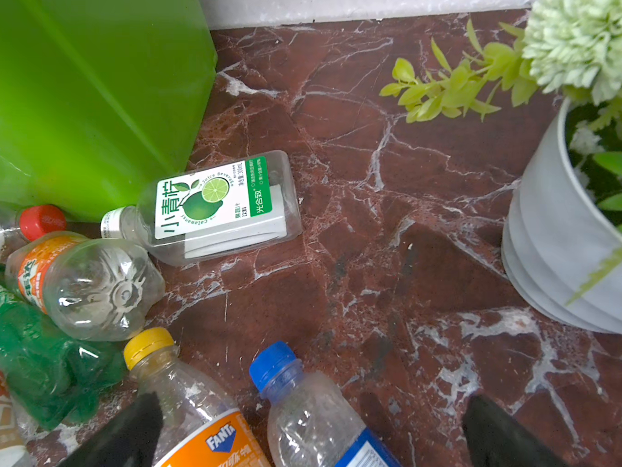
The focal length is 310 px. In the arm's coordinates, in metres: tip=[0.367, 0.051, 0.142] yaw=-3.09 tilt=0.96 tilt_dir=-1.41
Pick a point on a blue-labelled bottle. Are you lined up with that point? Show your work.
Blue-labelled bottle: at (332, 445)
Spot straight below the gripper: (329, 407)
Gap right in the image ≈ 0.001 m
Gap up in the image ≈ -0.016 m
Image right, in the arm's axes = (cos(yaw), sin(yaw)) = (cos(-3.09), sin(-3.09)) = (-0.999, -0.052)
Image up, in the arm's axes = (-sin(yaw), cos(yaw)) = (0.052, -0.999)
Move = gap right × image right + gap up × image up = 0.001 × (-0.999, -0.052) + (-0.016) × (0.052, -0.999) = (-0.002, 0.016) m
New position = tip + move = (0.367, 0.051) + (-0.002, 0.016) = (0.365, 0.067) m
Distance to move = √((-0.002)² + 0.016²) = 0.016 m
Lined up (within 0.02 m)? 0.016 < 0.02, so yes
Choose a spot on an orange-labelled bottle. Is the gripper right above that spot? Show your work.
Orange-labelled bottle: at (208, 454)
Spot straight below the gripper: (329, 407)
Gap right in the image ≈ -0.063 m
Gap up in the image ≈ -0.020 m
Image right, in the arm's axes = (cos(yaw), sin(yaw)) = (cos(-3.09), sin(-3.09)) = (-0.999, -0.052)
Image up, in the arm's axes = (-sin(yaw), cos(yaw)) = (0.052, -0.999)
Move = gap right × image right + gap up × image up = -0.063 × (-0.999, -0.052) + (-0.020) × (0.052, -0.999) = (0.062, 0.023) m
New position = tip + move = (0.367, 0.051) + (0.062, 0.023) = (0.429, 0.074) m
Distance to move = √(0.062² + 0.023²) = 0.066 m
Lined up (within 0.02 m)? 0.066 ≥ 0.02, so no
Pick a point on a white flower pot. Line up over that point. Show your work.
White flower pot: at (570, 249)
Spot straight below the gripper: (329, 407)
Gap right in the image ≈ 0.118 m
Gap up in the image ≈ 0.060 m
Image right, in the arm's axes = (cos(yaw), sin(yaw)) = (cos(-3.09), sin(-3.09)) = (-0.999, -0.052)
Image up, in the arm's axes = (-sin(yaw), cos(yaw)) = (0.052, -0.999)
Move = gap right × image right + gap up × image up = 0.118 × (-0.999, -0.052) + 0.060 × (0.052, -0.999) = (-0.115, -0.066) m
New position = tip + move = (0.367, 0.051) + (-0.115, -0.066) = (0.252, -0.015) m
Distance to move = √((-0.115)² + (-0.066)²) = 0.133 m
Lined up before moving (within 0.02 m)? 0.133 ≥ 0.02, so no
